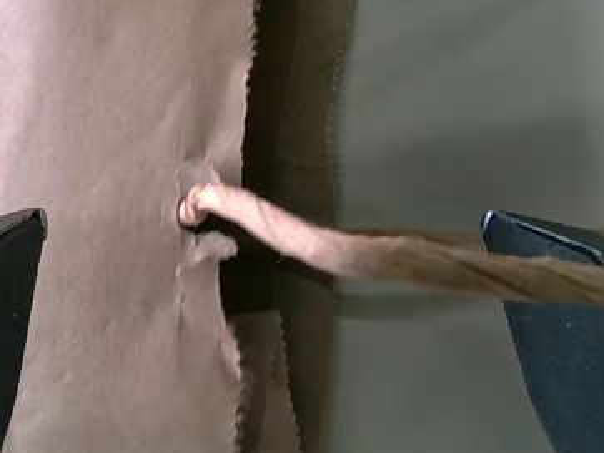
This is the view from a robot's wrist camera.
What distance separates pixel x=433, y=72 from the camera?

about 5.3 inches

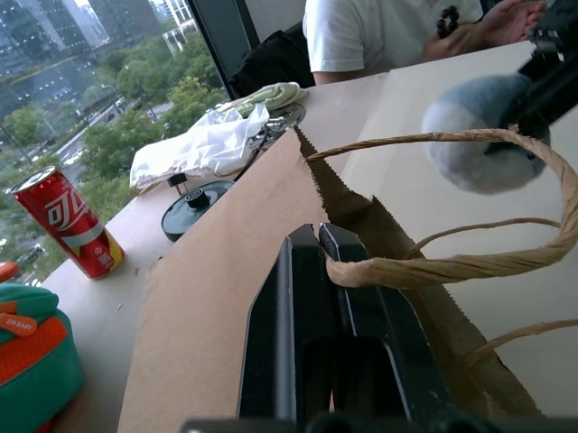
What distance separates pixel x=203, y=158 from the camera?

about 21.9 inches

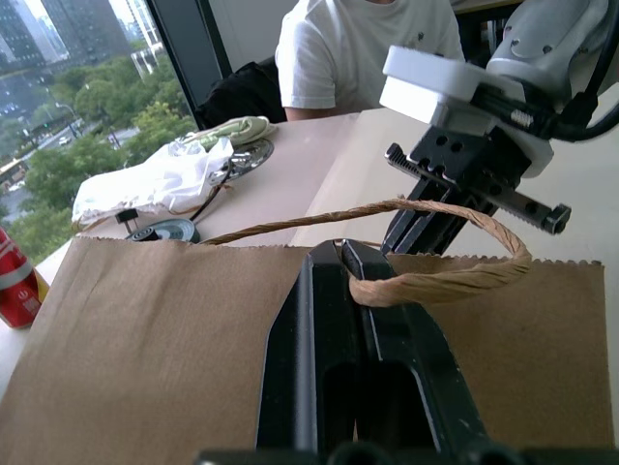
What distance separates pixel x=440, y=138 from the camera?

about 7.7 inches

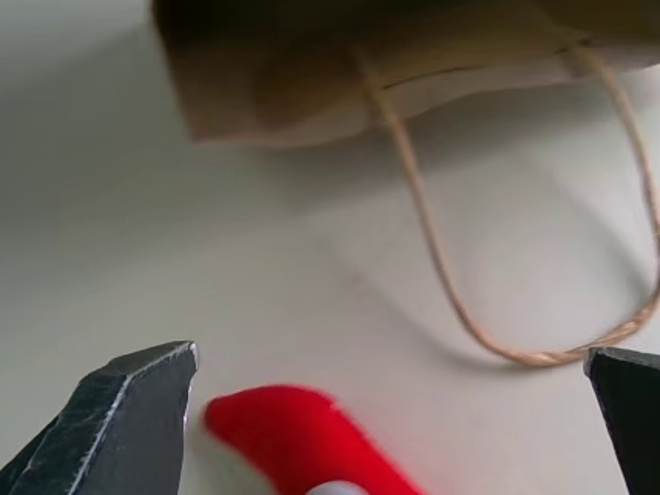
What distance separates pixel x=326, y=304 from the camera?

about 7.9 inches

